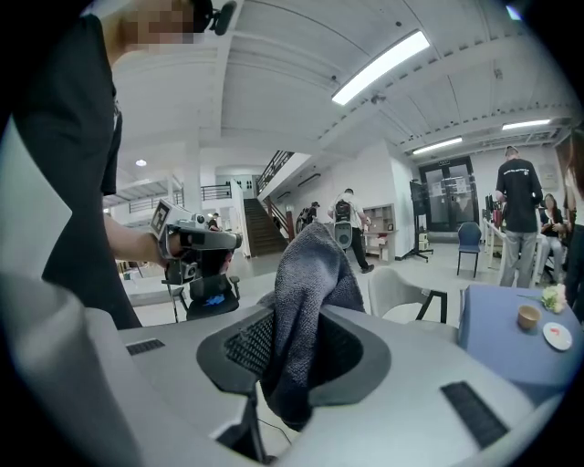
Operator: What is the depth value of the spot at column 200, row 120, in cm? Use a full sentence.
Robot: The camera is separated from the spot at column 200, row 120 by 153cm.
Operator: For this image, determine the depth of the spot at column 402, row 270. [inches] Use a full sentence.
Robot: Measured from the camera, the spot at column 402, row 270 is 89in away.
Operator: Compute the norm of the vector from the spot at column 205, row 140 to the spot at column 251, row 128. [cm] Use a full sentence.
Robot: Between the spot at column 205, row 140 and the spot at column 251, row 128, the distance is 84cm.
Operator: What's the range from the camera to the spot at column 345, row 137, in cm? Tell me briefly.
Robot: The spot at column 345, row 137 sits 262cm from the camera.
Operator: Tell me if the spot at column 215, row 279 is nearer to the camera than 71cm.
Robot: No.
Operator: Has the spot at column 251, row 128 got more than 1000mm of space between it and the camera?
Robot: Yes.
